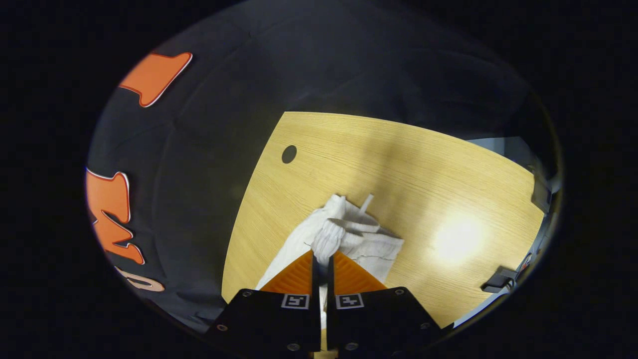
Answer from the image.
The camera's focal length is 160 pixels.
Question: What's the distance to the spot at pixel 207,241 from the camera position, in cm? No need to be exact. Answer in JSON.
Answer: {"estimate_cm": 44}

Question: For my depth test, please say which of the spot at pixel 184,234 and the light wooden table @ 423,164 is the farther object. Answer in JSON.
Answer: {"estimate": "spot at pixel 184,234"}

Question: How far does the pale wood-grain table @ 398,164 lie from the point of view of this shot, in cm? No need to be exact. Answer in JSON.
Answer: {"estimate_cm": 22}

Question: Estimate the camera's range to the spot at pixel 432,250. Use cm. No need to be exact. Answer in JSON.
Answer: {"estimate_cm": 17}

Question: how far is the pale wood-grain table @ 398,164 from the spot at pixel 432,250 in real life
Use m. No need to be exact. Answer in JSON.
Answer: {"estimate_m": 0.15}

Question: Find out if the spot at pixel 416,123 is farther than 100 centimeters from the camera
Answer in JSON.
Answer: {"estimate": false}

